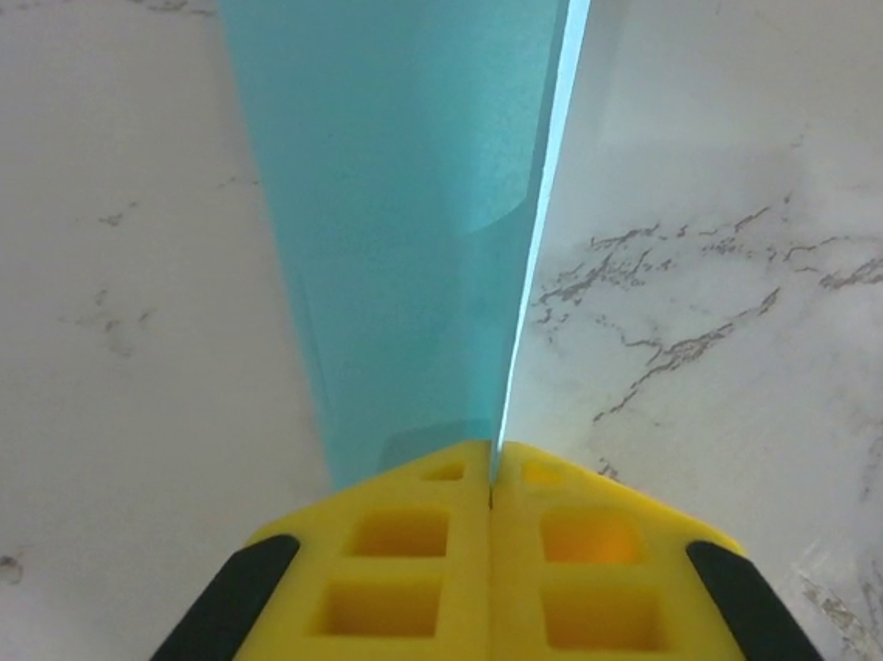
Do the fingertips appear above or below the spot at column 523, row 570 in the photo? The fingertips appear above the spot at column 523, row 570 in the photo.
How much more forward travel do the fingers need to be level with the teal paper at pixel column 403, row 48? Close to 62 millimeters.
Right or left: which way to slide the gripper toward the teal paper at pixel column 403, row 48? Going by the photo, left.
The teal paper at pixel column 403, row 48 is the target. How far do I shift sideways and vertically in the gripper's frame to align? The gripper should go 19 millimeters left and 54 millimeters up.
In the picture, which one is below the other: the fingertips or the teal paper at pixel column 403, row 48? The fingertips appear below the teal paper at pixel column 403, row 48 in the picture.
